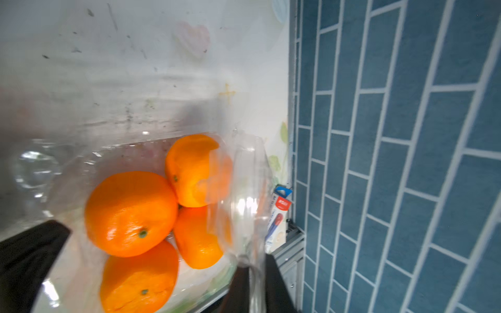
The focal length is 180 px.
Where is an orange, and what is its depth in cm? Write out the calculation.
Location: (131, 208)
Edges: (122, 173), (140, 254)
Span in the image = sqrt((140 - 122)**2 + (254 - 173)**2) = 83 px
True span ~ 7.3 cm
Depth = focal length * true span / span in the image = 180 * 7.3 / 83 = 15.8 cm
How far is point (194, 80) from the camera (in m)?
0.217
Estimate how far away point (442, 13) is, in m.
0.200
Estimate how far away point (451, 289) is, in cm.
23.9
